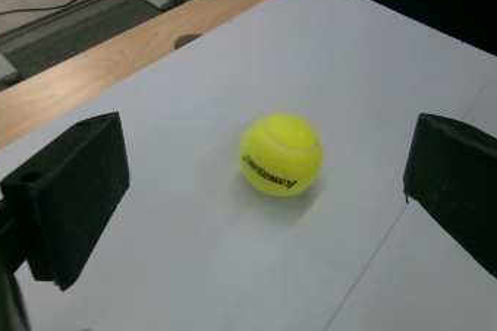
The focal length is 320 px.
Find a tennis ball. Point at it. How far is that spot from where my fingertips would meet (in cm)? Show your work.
Where the fingertips would meet: pixel (260, 141), depth ≈ 10.8 cm
Tennis ball: pixel (282, 154), depth ≈ 22.8 cm
Ahead = object depth - fingertip depth = 22.8 - 10.8 = 12.0 cm
Right of the fingertips ≈ 2.1 cm
Down from the fingertips ≈ 0.4 cm
Straight-line distance = √(ahead² + right² + down²) = √(12.0² + 2.1² + 0.4²) = 12.2 cm
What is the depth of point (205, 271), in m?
0.233
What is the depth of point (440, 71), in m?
0.393
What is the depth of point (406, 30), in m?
0.443
